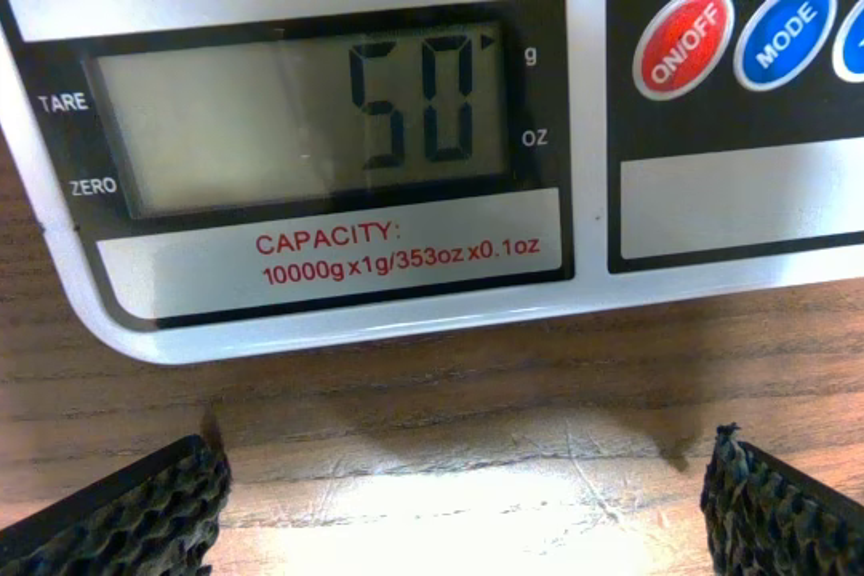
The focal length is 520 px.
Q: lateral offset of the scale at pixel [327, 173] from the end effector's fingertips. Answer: Left by 1.8cm
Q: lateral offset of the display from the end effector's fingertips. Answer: Left by 2.6cm
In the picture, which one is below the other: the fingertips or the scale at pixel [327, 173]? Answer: The fingertips
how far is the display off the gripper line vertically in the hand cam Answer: Up by 6.2cm
